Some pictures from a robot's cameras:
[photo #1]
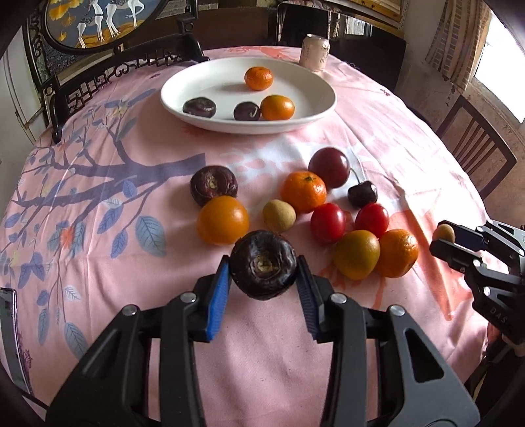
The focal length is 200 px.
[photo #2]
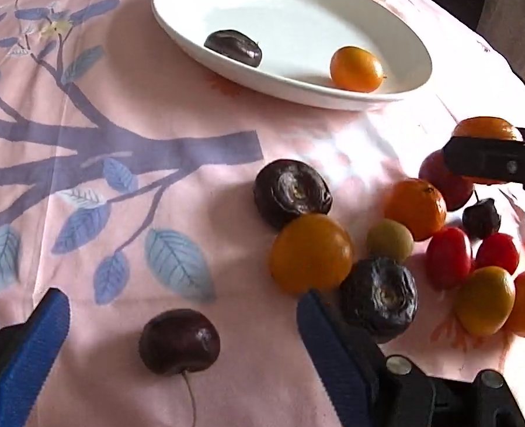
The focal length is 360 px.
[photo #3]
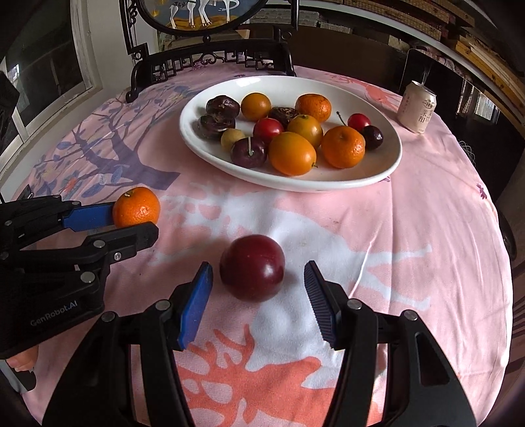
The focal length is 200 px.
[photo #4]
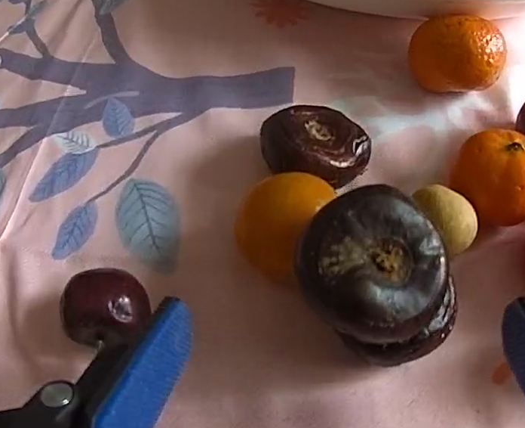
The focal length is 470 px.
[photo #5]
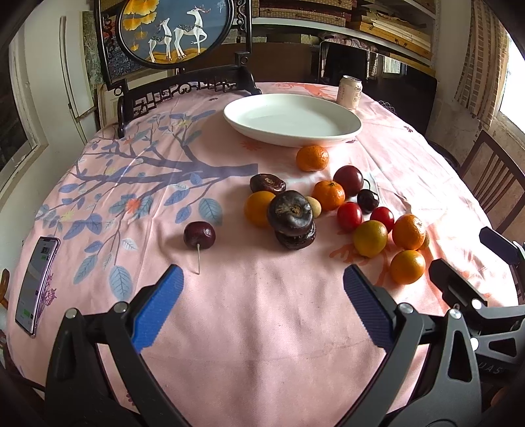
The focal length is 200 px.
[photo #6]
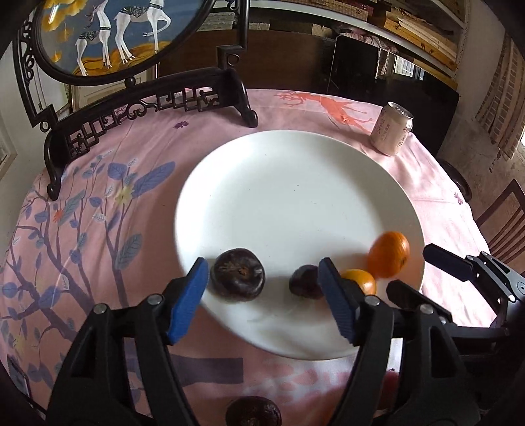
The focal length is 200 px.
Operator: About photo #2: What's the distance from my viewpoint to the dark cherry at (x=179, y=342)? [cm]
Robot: approx. 12.3 cm
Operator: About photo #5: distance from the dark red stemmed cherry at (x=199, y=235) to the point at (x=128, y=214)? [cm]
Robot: approx. 12.1 cm
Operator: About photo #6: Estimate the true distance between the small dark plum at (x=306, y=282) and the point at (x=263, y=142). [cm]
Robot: approx. 17.2 cm
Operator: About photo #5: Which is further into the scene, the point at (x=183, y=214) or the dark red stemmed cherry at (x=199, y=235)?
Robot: the point at (x=183, y=214)
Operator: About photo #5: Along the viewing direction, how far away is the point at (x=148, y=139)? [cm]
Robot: approx. 35.1 cm
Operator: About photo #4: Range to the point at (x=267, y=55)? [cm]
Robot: approx. 22.1 cm
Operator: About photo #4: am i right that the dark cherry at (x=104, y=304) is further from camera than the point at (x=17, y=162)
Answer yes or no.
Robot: no
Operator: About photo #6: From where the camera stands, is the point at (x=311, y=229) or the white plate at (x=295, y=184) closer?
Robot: the point at (x=311, y=229)
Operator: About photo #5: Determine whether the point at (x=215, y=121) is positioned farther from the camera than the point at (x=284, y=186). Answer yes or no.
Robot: yes
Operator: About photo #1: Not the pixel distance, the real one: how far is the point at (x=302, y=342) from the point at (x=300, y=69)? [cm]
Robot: approx. 39.5 cm
